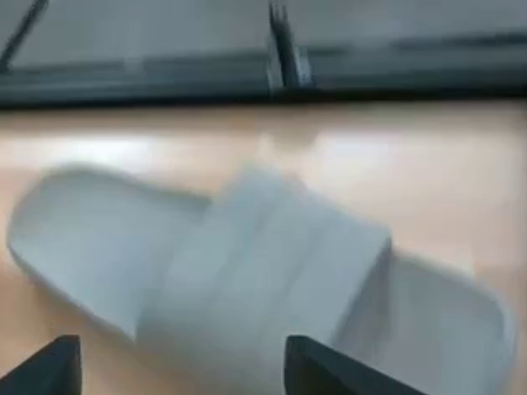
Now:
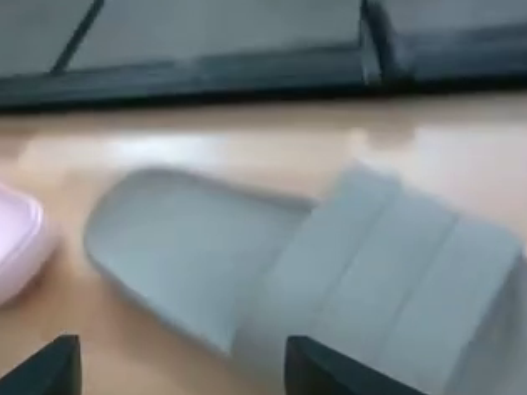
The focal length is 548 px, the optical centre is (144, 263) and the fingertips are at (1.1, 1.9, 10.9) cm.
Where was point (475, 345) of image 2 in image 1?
[351, 326]
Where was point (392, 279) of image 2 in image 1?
[278, 269]
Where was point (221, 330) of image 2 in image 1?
[131, 319]
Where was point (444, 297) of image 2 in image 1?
[321, 283]
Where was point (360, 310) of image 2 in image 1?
[250, 297]
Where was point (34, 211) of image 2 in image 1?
out of view
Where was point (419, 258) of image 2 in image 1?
[301, 250]
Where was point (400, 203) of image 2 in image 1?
[288, 201]
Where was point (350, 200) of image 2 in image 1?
[242, 198]
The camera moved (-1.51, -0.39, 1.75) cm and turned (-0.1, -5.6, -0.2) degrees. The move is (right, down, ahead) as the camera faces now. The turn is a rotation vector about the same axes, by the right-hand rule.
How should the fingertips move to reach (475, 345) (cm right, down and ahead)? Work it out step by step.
Match in image 1: (351, 326)
Lens distortion: small
Corrected for the turn = (351, 326) rotated by (0.1, 5.6, 0.2) degrees = (414, 329)
Shift in x = 414 - 475 = -61 px
Pixels from centre = 414 - 144 = 270 px
Depth = (focal length * move right - pixels from centre * move ahead) / shift = (548 * (-1.51) - 270 * 1.75) / (-61) = (-827.48 - 472.5) / (-61) = -1299.98 / (-61) = 21.3 cm
Right of the camera ≈ 13.0 cm
Down from the camera ≈ 3.3 cm
From the fingertips = (right, down, depth) - fingertips = (13.0, 3.3, 21.3) - (1.1, 1.9, 10.9) = (11.9, 1.4, 10.4) cm
Would the fingertips close on that exact spot? no
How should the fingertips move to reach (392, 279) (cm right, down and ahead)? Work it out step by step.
Match in image 1: (278, 269)
Lens distortion: small
Corrected for the turn = (278, 269) rotated by (0.1, 5.6, 0.2) degrees = (336, 269)
Shift in x = 336 - 392 = -56 px
Pixels from centre = 336 - 144 = 192 px
Depth = (focal length * move right - pixels from centre * move ahead) / shift = (548 * (-1.51) - 192 * 1.75) / (-56) = (-827.48 - 336) / (-56) = -1163.48 / (-56) = 20.8 cm
Right of the camera = (x - centre x) * depth / focal length = (392 - 144) * 20.8 / 548 = 9.4 cm
Down from the camera = (y - centre y) * depth / focal length = (279 - 263) * 20.8 / 548 = 0.6 cm
From the fingertips = (right, down, depth) - fingertips = (9.4, 0.6, 20.8) - (1.1, 1.9, 10.9) = (8.3, -1.3, 9.9) cm
Would the fingertips close on that exact spot? no
